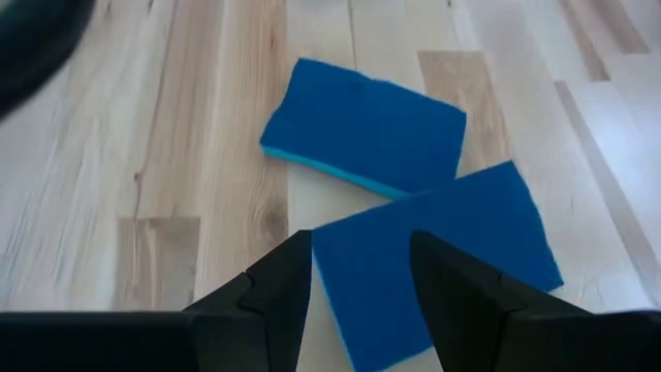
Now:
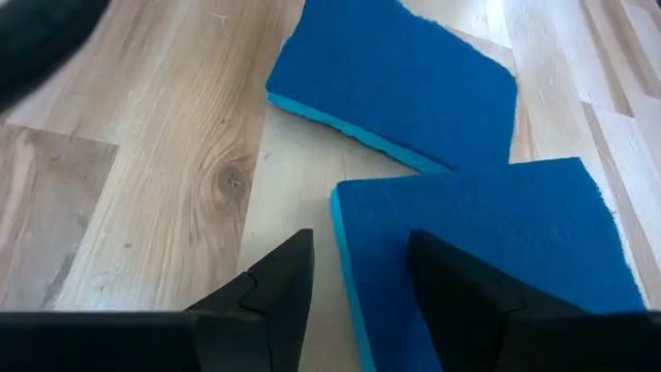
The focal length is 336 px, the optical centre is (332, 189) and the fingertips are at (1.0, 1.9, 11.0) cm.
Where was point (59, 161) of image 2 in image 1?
[170, 235]
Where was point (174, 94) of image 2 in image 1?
[225, 171]
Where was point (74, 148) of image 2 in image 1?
[176, 224]
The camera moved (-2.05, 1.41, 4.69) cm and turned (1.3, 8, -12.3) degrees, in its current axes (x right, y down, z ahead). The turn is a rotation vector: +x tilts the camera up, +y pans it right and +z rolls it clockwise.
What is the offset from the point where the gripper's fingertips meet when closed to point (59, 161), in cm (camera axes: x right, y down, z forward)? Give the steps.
In image 1: (170, 235)
Lens distortion: small
Without the rotation = (170, 235) rotated by (-1.3, -8, 12.3) degrees = (100, 203)
Shift in y = 203 − 161 = 42 px
Pixels from centre = 203 − 189 = 14 px
Depth = (focal length × move down − pixels from centre × move ahead) / shift = (336 × 1.41 − 14 × 4.69) / 42 = (473.76 − 65.66) / 42 = 408.1 / 42 = 9.7 cm
Right of the camera = (x − centre x) × depth / focal length = (59 − 332) × 9.7 / 336 = -7.9 cm
Down from the camera = (y − centre y) × depth / focal length = (161 − 189) × 9.7 / 336 = -0.8 cm
Offset = (right, down, depth) − fingertips = (-7.9, -0.8, 9.7) − (1.0, 1.9, 11.0) = (-8.9, -2.7, -1.3) cm
Is that point where the fingertips would close? no
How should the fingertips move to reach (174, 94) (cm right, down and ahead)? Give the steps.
In image 1: (225, 171)
Lens distortion: small
Without the rotation = (225, 171) rotated by (-1.3, -8, 12.3) degrees = (177, 149)
Shift in y = 149 − 94 = 55 px
Pixels from centre = 149 − 189 = -40 px
Depth = (focal length × move down − pixels from centre × move ahead) / shift = (336 × 1.41 − (-40) × 4.69) / 55 = (473.76 − (-187.6)) / 55 = 661.36 / 55 = 12.0 cm
Right of the camera = (x − centre x) × depth / focal length = (174 − 332) × 12.0 / 336 = -5.6 cm
Down from the camera = (y − centre y) × depth / focal length = (94 − 189) × 12.0 / 336 = -3.4 cm
Offset = (right, down, depth) − fingertips = (-5.6, -3.4, 12.0) − (1.0, 1.9, 11.0) = (-6.6, -5.3, 1.0) cm
Is that point where the fingertips would close? no
